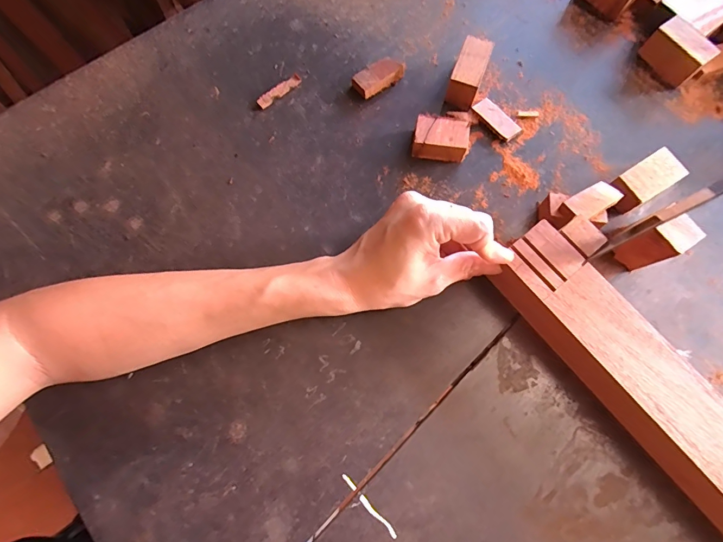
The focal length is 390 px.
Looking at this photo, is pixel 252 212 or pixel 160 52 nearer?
pixel 252 212

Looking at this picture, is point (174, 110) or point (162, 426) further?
point (174, 110)

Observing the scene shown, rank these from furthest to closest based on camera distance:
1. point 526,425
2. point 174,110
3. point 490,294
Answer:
point 174,110
point 490,294
point 526,425

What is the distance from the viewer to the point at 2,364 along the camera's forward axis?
24.3 centimetres

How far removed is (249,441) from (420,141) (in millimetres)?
297

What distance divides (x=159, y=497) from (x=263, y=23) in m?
0.459

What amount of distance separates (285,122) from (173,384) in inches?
10.31

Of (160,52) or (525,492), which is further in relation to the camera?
(160,52)

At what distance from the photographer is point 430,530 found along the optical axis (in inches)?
11.72

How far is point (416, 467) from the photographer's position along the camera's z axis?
309 mm

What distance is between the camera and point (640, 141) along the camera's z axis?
0.376m

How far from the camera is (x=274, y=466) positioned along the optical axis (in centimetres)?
30.9

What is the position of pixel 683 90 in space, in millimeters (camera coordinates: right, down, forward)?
(322, -181, 392)

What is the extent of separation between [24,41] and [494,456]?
50.06 inches

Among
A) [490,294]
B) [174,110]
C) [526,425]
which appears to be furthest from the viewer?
[174,110]

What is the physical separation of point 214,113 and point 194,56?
0.076 meters

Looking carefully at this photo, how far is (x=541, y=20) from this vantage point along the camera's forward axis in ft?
1.371

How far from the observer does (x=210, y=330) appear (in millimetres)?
293

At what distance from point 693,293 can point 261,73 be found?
454mm

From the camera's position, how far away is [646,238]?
309mm

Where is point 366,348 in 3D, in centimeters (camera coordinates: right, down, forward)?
(0.4, 6.6, 33.3)

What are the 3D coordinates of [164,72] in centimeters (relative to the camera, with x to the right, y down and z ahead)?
(-20.0, -20.2, 39.9)

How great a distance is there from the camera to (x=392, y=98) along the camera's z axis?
39.4cm
